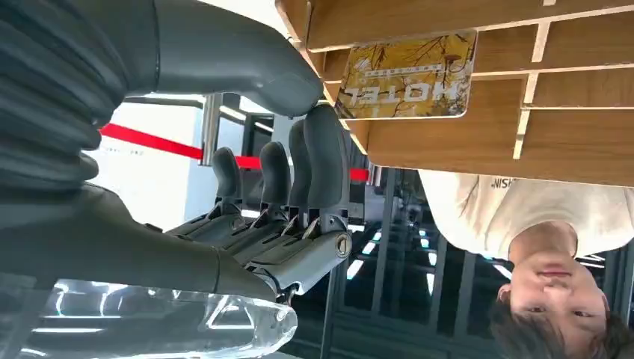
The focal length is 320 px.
Prompt: Which is the far one, the card at pixel <407, 75> or the spot at <430, 307>? Answer in a sentence.
Response: I think the spot at <430, 307>.

Prompt: Which is the far one, the spot at <539, 285> or the spot at <598, 149>? Answer in a sentence.
Response: I think the spot at <539, 285>.

Prompt: Which is the far one, the spot at <377, 338> or the spot at <532, 128>? Answer in a sentence.
Response: I think the spot at <377, 338>.

Prompt: Which is the far one, the spot at <371, 244> or the spot at <481, 80>? Answer in a sentence.
Response: I think the spot at <371, 244>.

Prompt: Find the distance between the spot at <598, 149> and the card at pixel <407, 75>. Tell me briefly.
Response: 0.128 m

